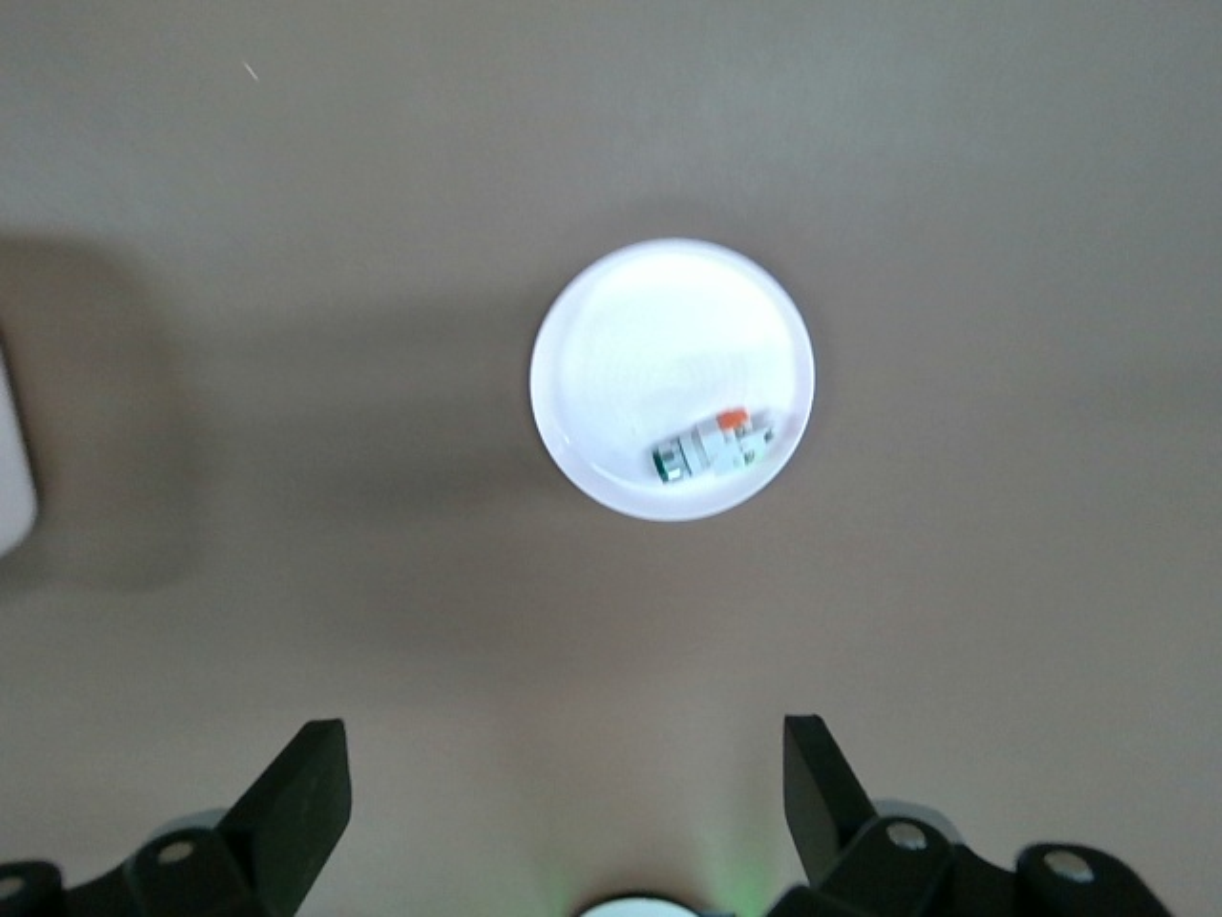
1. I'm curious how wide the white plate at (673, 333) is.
approximately 18.5 centimeters
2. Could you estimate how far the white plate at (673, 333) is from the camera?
approximately 48.0 centimeters
